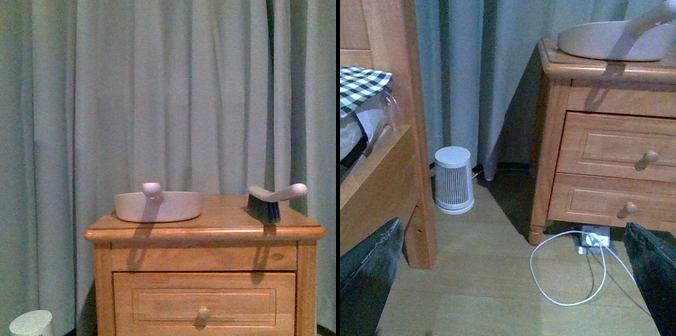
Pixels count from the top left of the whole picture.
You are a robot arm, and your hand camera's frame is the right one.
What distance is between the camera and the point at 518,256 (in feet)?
2.53

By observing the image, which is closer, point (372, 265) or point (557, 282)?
point (372, 265)

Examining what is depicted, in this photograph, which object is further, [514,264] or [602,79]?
[514,264]

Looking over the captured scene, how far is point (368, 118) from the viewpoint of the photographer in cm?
38.1

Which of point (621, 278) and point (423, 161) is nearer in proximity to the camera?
point (423, 161)

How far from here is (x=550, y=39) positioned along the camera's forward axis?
2.588 ft

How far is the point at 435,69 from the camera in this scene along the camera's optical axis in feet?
2.64

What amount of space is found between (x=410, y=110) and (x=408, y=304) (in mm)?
450

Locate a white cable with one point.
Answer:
(603,270)

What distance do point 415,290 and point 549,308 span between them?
1.063ft

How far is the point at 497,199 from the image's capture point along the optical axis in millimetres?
977

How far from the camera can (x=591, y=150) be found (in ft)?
2.00

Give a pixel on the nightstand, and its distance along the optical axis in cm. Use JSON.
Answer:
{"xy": [621, 140], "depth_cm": 59.3}

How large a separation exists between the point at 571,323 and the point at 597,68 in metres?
0.54

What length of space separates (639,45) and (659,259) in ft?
1.73

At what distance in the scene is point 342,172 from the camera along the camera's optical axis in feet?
1.09

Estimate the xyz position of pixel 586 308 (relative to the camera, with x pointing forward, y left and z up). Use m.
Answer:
(0.655, -0.181, -0.328)

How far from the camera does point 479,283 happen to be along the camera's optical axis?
2.265 ft

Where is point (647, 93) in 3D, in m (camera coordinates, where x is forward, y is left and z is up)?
(0.540, -0.260, 0.139)

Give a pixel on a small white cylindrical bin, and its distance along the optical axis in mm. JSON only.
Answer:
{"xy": [454, 179], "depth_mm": 843}
